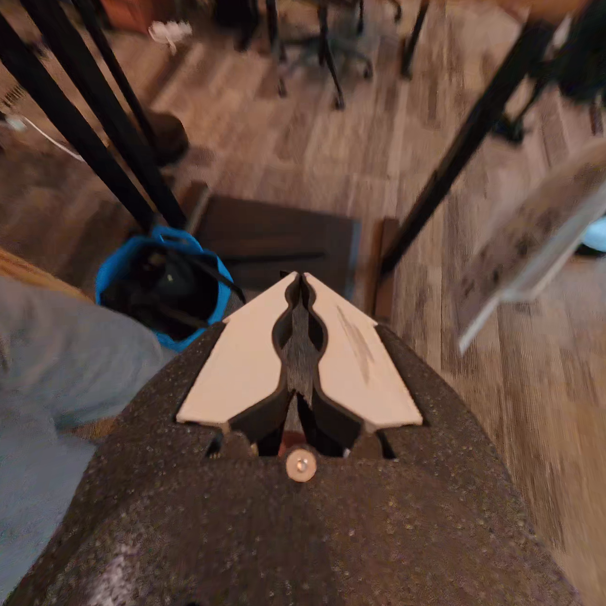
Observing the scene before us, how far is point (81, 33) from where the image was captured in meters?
1.858

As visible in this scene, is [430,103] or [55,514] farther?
[430,103]

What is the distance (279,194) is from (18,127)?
1592 mm

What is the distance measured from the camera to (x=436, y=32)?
2106 mm

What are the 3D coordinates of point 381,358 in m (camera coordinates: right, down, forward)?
(0.025, 0.018, 0.082)

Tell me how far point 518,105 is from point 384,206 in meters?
1.364

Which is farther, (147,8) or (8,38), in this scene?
(147,8)

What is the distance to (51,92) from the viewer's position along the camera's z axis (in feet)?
2.165

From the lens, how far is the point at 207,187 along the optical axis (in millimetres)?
1387

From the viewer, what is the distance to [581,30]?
28.21 inches

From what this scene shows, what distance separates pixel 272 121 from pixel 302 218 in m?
0.810

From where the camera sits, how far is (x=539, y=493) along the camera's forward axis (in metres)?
0.889

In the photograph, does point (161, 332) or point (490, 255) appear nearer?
point (490, 255)

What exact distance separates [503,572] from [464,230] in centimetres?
156.9

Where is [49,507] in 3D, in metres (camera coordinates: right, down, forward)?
(-0.176, 0.142, 0.176)

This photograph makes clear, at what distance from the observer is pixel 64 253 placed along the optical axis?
1171 millimetres

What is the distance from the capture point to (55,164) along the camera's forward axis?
1385 mm
